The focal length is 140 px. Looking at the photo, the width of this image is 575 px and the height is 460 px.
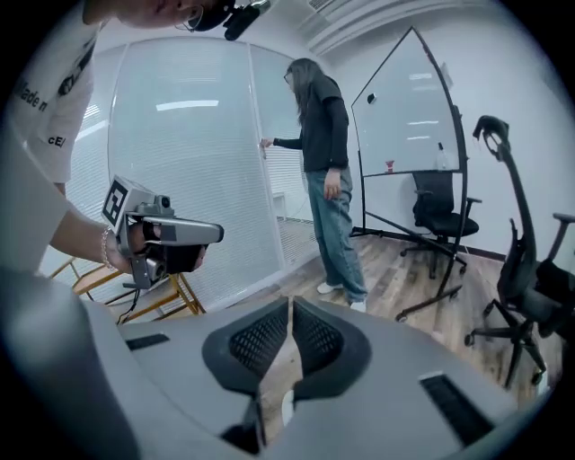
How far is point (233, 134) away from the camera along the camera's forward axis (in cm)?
79.1

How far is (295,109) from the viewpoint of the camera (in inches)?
39.64

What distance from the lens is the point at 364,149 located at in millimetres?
1159

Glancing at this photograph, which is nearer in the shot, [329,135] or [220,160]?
[329,135]

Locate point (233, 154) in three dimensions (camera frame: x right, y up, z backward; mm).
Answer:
(-402, 545, -828)

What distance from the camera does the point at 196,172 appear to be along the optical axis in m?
0.721

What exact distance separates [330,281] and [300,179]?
3.025 feet

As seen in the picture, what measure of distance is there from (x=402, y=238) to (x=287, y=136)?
1755 mm

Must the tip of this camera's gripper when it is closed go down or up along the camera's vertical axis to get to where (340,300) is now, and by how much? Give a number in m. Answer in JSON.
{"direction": "down", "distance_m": 0.435}

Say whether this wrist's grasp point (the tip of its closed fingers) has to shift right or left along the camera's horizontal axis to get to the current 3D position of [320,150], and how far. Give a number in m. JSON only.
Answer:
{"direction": "right", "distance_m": 0.152}

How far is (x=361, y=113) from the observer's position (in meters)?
0.957

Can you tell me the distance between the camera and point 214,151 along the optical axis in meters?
0.753

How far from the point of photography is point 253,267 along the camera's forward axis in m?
1.092

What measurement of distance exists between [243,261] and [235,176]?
648mm

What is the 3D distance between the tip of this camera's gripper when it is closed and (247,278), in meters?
1.080

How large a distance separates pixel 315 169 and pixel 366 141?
927mm

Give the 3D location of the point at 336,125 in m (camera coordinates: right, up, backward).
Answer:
(0.198, 0.462, -0.480)

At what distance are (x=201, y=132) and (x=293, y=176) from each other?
78.8 cm

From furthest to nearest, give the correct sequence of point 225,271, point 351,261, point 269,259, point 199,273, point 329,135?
point 269,259, point 225,271, point 199,273, point 351,261, point 329,135

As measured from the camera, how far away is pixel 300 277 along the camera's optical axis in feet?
3.954

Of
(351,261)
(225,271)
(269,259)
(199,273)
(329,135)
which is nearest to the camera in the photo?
(329,135)

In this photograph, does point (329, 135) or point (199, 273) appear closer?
point (329, 135)

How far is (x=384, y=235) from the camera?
1611mm

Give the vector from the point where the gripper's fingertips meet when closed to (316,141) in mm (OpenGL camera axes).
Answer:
(135, 497, -479)

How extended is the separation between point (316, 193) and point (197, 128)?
881 mm

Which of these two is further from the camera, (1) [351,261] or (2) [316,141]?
(1) [351,261]

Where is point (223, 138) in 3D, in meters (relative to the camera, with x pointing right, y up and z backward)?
(-0.461, 0.638, -0.762)
